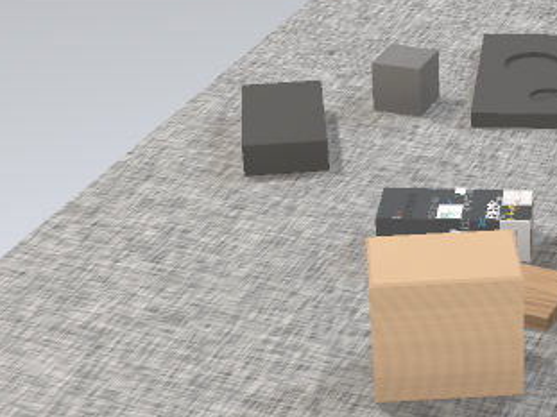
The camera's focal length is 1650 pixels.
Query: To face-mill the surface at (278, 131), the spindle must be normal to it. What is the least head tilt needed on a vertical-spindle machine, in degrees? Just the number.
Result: 0
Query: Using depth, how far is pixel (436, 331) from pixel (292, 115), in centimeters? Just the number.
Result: 31.3
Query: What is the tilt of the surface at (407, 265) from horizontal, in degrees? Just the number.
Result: 0
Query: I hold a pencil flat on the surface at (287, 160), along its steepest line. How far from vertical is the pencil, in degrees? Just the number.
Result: 0
